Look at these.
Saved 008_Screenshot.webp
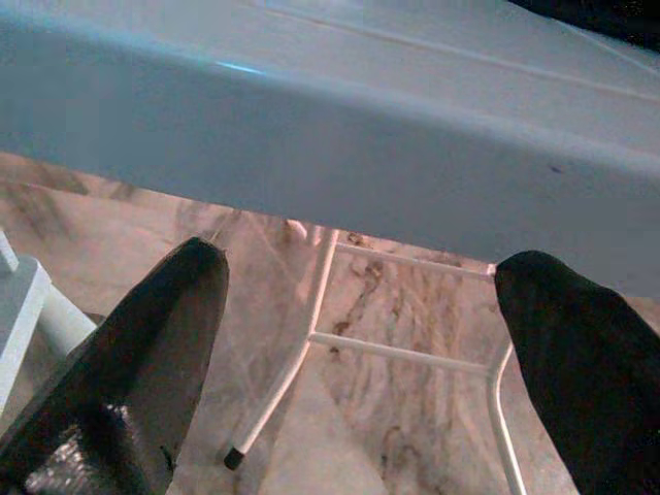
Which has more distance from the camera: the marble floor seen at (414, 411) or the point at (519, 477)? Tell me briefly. The marble floor seen at (414, 411), by depth.
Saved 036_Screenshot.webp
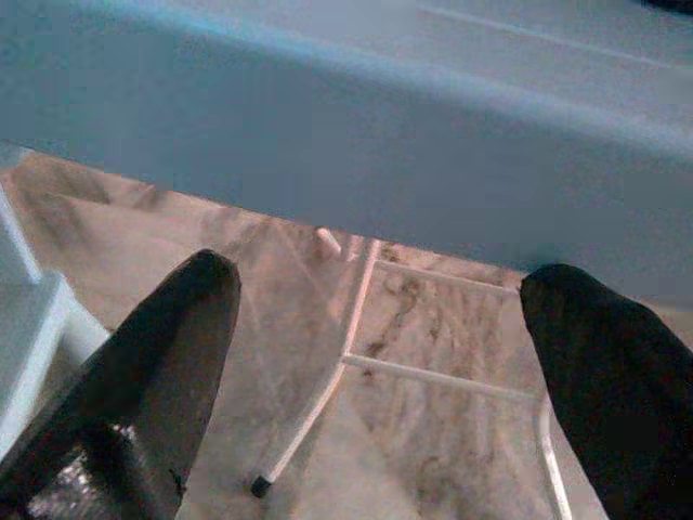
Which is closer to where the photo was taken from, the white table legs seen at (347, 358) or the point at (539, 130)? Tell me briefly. The point at (539, 130) is closer.
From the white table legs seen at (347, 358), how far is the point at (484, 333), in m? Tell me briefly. Close to 0.376 m.
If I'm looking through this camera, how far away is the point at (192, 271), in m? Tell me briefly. The depth is 0.085 m.
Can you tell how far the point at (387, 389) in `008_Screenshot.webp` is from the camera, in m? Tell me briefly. Somewhere near 0.840 m.
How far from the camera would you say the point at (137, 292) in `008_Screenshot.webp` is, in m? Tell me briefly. Approximately 0.075 m.
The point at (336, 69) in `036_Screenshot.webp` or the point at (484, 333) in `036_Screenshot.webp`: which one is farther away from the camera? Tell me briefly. The point at (484, 333) in `036_Screenshot.webp` is deeper.
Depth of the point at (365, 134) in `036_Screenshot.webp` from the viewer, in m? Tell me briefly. The depth is 0.077 m.
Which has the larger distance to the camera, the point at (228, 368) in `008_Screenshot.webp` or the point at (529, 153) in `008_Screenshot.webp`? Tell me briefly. That would be the point at (228, 368) in `008_Screenshot.webp`.
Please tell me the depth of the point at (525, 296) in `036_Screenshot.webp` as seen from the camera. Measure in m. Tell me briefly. The point at (525, 296) in `036_Screenshot.webp` sits about 0.103 m away.
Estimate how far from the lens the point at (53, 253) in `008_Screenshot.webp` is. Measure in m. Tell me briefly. Roughly 0.936 m from the viewpoint.
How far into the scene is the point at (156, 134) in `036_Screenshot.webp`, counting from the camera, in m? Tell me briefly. 0.084 m.
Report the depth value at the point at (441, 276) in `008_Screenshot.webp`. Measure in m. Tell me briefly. 1.043 m or so.
